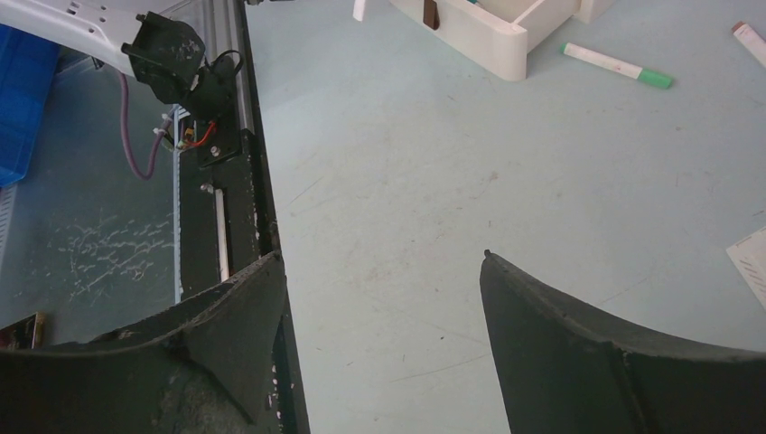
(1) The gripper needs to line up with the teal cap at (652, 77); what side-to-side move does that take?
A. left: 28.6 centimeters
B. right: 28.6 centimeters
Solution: B
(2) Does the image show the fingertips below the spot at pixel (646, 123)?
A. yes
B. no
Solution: A
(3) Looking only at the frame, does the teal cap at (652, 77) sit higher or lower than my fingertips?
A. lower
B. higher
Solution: B
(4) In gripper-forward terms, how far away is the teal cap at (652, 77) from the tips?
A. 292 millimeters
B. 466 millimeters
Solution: A
